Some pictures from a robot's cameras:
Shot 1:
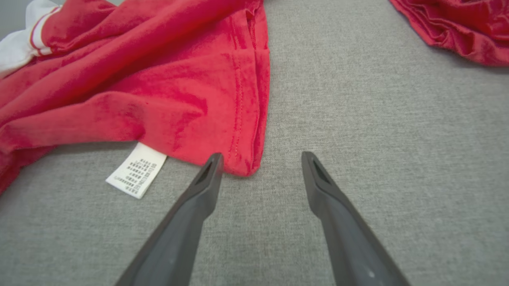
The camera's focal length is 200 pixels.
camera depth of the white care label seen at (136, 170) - 0.123 meters
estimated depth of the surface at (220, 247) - 0.101 meters
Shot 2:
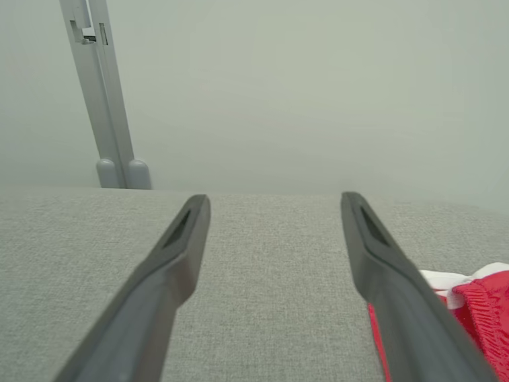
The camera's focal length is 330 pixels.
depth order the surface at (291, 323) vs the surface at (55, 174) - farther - The surface at (55, 174)
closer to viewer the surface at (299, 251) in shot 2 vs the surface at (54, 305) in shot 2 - The surface at (54, 305) in shot 2
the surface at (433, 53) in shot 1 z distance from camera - 0.159 meters
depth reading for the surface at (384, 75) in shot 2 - 0.573 meters
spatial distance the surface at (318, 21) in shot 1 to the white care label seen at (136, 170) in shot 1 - 0.210 meters
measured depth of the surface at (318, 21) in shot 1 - 0.195 meters
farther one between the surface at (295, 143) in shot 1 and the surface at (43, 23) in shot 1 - The surface at (43, 23) in shot 1
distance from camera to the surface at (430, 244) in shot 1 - 0.093 meters
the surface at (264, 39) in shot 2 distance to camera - 0.547 meters
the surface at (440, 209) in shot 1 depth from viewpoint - 0.100 meters
